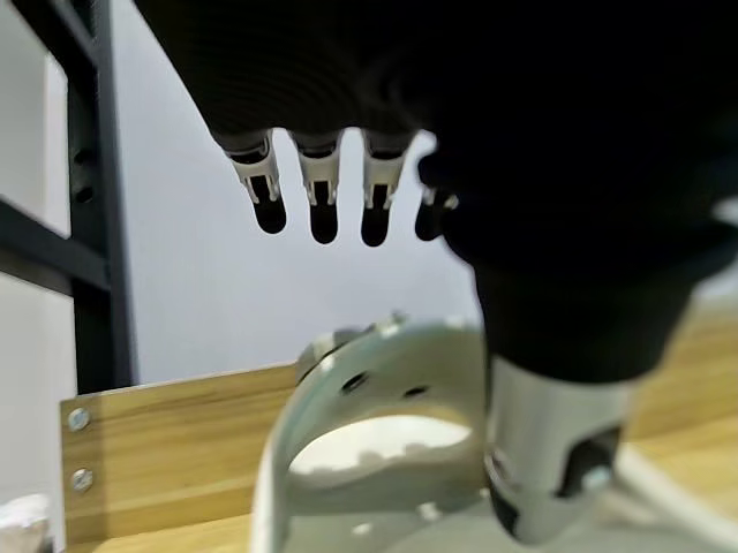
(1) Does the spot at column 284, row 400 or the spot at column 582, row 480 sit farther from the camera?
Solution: the spot at column 284, row 400
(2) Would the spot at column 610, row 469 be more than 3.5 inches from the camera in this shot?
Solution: yes
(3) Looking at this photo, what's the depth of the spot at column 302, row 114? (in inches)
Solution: 2.9 inches
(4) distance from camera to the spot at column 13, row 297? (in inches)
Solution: 7.5 inches
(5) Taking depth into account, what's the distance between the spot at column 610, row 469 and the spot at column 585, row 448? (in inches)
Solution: 1.3 inches
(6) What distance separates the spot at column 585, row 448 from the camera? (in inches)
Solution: 4.2 inches
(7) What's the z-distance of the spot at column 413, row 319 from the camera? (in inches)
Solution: 9.5 inches
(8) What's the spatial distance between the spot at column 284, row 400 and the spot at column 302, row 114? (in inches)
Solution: 5.1 inches
